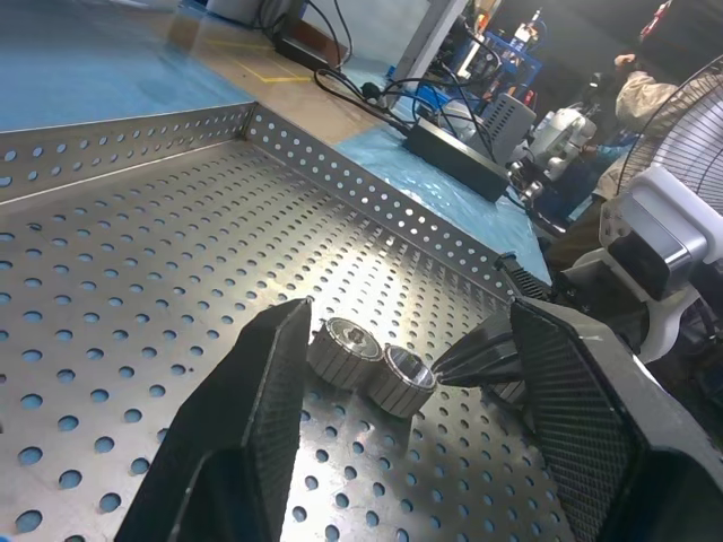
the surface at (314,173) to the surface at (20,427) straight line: 341 mm
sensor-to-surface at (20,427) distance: 146 mm
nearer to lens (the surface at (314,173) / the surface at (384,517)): the surface at (384,517)
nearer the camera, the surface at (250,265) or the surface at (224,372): the surface at (224,372)
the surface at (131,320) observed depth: 201 mm
